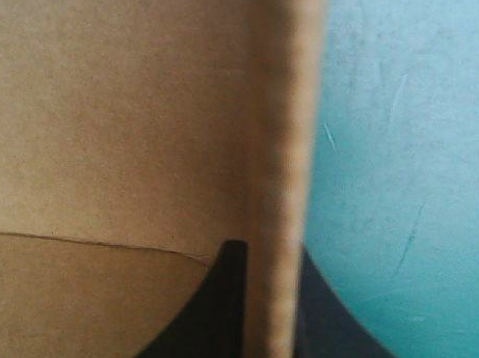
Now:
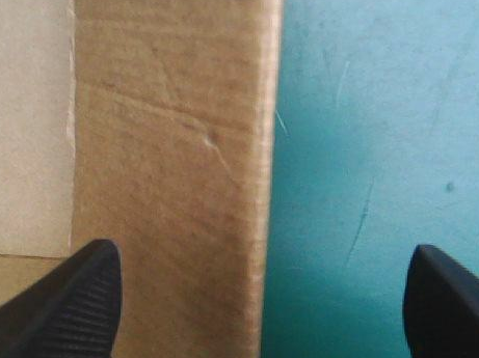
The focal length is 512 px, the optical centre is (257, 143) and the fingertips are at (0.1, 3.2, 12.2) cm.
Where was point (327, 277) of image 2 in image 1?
[369, 300]
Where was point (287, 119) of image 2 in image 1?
[336, 134]
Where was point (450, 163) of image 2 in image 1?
out of view
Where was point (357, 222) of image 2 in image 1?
[404, 245]
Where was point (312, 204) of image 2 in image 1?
[359, 224]
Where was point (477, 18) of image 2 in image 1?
out of view
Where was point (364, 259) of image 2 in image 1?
[408, 284]
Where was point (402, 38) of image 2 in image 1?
[465, 54]
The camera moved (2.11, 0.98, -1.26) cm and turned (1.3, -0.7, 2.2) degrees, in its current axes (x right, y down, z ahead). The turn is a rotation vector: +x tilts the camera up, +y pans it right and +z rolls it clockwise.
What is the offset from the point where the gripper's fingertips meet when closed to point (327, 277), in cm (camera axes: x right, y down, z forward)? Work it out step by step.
In image 1: (369, 300)
Lens distortion: small
With the camera's turn undone = (369, 300) rotated by (-1.3, 0.7, -2.2) degrees = (383, 309)
Parallax in x = 383 − 327 = 56 px
Pixels from centre = 383 − 257 = 126 px
Depth = (focal length × move right − pixels from centre × move ahead) / parallax = (512 × 2.11 − 126 × (-1.26)) / 56 = (1080.32 − (-158.76)) / 56 = 1239.08 / 56 = 22.1 cm
Right of the camera = (x − centre x) × depth / focal length = (327 − 257) × 22.1 / 512 = 3.0 cm
Down from the camera = (y − centre y) × depth / focal length = (277 − 143) × 22.1 / 512 = 5.8 cm
From the fingertips = (right, down, depth) − fingertips = (3.0, 5.8, 22.1) − (0.1, 3.2, 12.2) = (2.9, 2.6, 9.9) cm
Between the fingers? no
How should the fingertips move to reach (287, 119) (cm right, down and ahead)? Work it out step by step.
In image 1: (336, 134)
Lens distortion: small
With the camera's turn undone = (336, 134) rotated by (-1.3, 0.7, -2.2) degrees = (342, 142)
Parallax in x = 342 − 287 = 55 px
Pixels from centre = 342 − 257 = 85 px
Depth = (focal length × move right − pixels from centre × move ahead) / parallax = (512 × 2.11 − 85 × (-1.26)) / 55 = (1080.32 − (-107.1)) / 55 = 1187.42 / 55 = 21.6 cm
Right of the camera = (x − centre x) × depth / focal length = (287 − 257) × 21.6 / 512 = 1.3 cm
Down from the camera = (y − centre y) × depth / focal length = (119 − 143) × 21.6 / 512 = -1.0 cm
From the fingertips = (right, down, depth) − fingertips = (1.3, -1.0, 21.6) − (0.1, 3.2, 12.2) = (1.2, -4.2, 9.4) cm
Between the fingers? no
